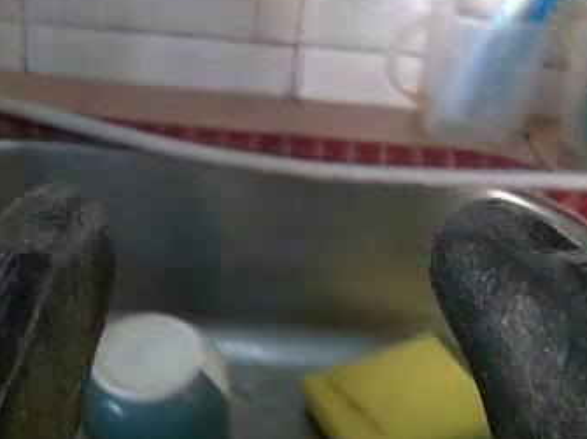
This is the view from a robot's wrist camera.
### Let me know the depth of the spot at pixel (456, 97). Tell me briefly.
Roughly 16.6 inches from the viewpoint.

### Tell me the distance between the spot at pixel (456, 97) and the teal cup at (160, 424). Tell me briefly.
~9.8 inches

### What depth would a depth sensor at the camera report for the spot at pixel (27, 264)? Tell me briefly.
2.8 inches, roughly.

### Distance from camera to the teal cup at (160, 424): does it exceed 9 inches? (yes/no)
yes

### Roughly how far is the spot at pixel (237, 222) from the spot at pixel (39, 116) in the actual scene? Tell me briefly.
Roughly 5.4 inches.

